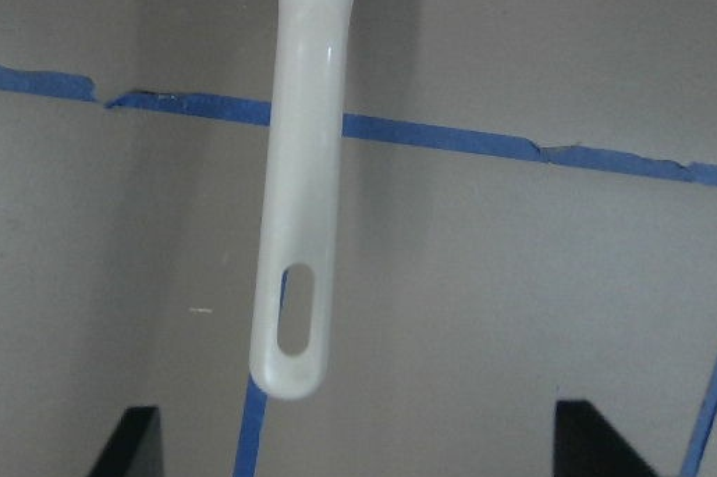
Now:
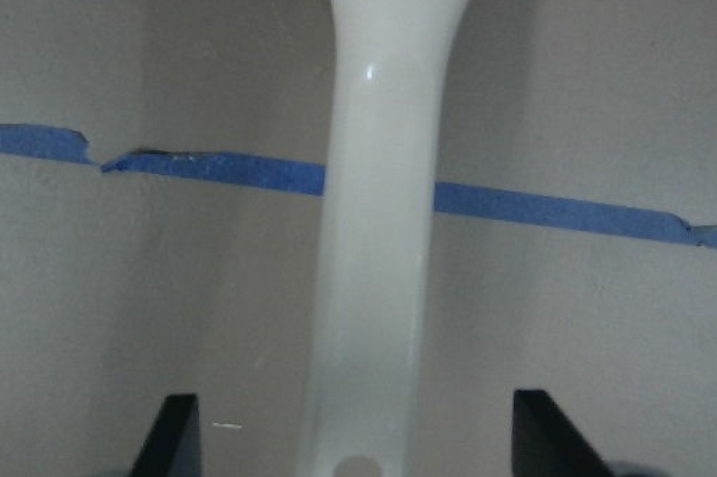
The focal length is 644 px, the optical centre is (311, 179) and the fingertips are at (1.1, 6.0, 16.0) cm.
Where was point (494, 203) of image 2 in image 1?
[398, 131]
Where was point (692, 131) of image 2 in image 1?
[536, 76]
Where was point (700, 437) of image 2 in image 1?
[560, 315]
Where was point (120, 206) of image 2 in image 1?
[119, 135]
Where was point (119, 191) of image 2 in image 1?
[118, 123]
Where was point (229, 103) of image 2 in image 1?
[201, 55]
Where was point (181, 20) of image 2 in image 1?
out of view
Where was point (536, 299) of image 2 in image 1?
[431, 206]
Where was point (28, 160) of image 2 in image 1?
[49, 99]
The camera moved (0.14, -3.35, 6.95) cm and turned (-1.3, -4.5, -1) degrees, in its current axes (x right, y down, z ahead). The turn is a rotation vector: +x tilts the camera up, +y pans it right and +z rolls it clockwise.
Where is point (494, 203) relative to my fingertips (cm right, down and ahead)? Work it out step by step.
Match in image 1: (398, 131)
Lens distortion: small
Corrected for the turn = (398, 131) rotated by (1.3, 4.5, 1) degrees = (451, 117)
Shift in y = 117 − 203 = -86 px
Pixels from centre = 117 − 179 = -62 px
Depth = (focal length × move down − pixels from centre × move ahead) / shift = (644 × (-3.35) − (-62) × 6.95) / (-86) = (-2157.4 − (-430.9)) / (-86) = -1726.5 / (-86) = 20.1 cm
Right of the camera = (x − centre x) × depth / focal length = (494 − 311) × 20.1 / 644 = 5.7 cm
Down from the camera = (y − centre y) × depth / focal length = (203 − 179) × 20.1 / 644 = 0.7 cm
Offset = (right, down, depth) − fingertips = (5.7, 0.7, 20.1) − (1.1, 6.0, 16.0) = (4.6, -5.3, 4.1) cm
Is that point where the fingertips would close? no
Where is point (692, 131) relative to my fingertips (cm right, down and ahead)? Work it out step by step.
Match in image 1: (536, 76)
Lens distortion: small
Corrected for the turn = (536, 76) rotated by (1.3, 4.5, 1) degrees = (597, 62)
Shift in x = 597 − 692 = -95 px
Pixels from centre = 597 − 311 = 286 px
Depth = (focal length × move right − pixels from centre × move ahead) / shift = (644 × 0.14 − 286 × 6.95) / (-95) = (90.16 − 1987.7) / (-95) = -1897.54 / (-95) = 20.0 cm
Right of the camera = (x − centre x) × depth / focal length = (692 − 311) × 20.0 / 644 = 11.8 cm
Down from the camera = (y − centre y) × depth / focal length = (131 − 179) × 20.0 / 644 = -1.5 cm
Offset = (right, down, depth) − fingertips = (11.8, -1.5, 20.0) − (1.1, 6.0, 16.0) = (10.7, -7.5, 4.0) cm
Is that point where the fingertips would close? no
